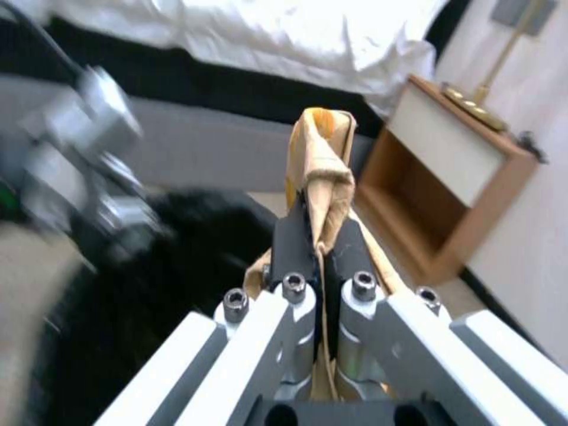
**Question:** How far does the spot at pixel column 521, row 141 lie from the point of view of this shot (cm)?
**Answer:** 95.4 cm.

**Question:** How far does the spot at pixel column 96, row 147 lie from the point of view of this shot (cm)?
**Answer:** 23.8 cm.

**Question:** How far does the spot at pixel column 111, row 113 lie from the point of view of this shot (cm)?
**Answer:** 23.5 cm.

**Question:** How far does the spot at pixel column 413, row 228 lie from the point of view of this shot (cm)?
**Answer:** 115.5 cm.

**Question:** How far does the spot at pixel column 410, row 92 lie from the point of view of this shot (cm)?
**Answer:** 99.4 cm.

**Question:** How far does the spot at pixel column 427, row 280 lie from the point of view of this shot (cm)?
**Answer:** 101.6 cm.

